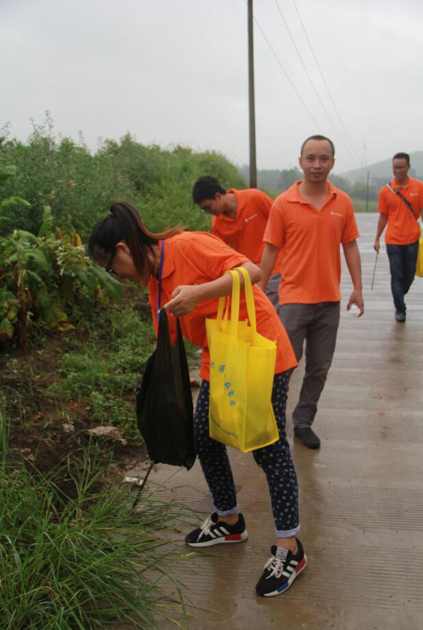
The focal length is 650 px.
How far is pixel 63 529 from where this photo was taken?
278 centimetres

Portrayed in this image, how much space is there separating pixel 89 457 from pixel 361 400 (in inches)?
101

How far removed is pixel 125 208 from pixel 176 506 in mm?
1721

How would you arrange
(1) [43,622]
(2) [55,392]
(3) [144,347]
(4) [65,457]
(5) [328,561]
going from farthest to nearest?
1. (3) [144,347]
2. (2) [55,392]
3. (4) [65,457]
4. (5) [328,561]
5. (1) [43,622]

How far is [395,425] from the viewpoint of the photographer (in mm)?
4805

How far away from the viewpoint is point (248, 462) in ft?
13.9

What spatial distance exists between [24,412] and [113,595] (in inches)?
75.1

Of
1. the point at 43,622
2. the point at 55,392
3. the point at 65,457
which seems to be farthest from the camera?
the point at 55,392

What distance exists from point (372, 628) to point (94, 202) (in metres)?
6.69

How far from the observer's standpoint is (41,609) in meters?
2.44

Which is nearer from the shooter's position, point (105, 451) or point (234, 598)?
point (234, 598)

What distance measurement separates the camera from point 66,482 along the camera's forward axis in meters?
3.72

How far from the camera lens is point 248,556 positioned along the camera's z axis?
3164mm

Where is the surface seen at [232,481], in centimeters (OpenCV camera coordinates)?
(10, 83, 323)

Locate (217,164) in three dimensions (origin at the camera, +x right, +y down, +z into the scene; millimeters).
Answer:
(224, -5806, 25094)

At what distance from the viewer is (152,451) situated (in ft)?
9.53

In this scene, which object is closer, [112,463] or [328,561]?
[328,561]

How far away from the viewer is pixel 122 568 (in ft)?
9.03

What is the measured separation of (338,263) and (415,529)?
71.6 inches

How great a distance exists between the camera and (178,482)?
3959 millimetres

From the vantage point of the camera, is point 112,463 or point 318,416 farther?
point 318,416

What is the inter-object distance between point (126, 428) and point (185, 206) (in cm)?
1025

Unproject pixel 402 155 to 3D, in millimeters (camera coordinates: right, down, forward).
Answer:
(2336, -1947, 7945)
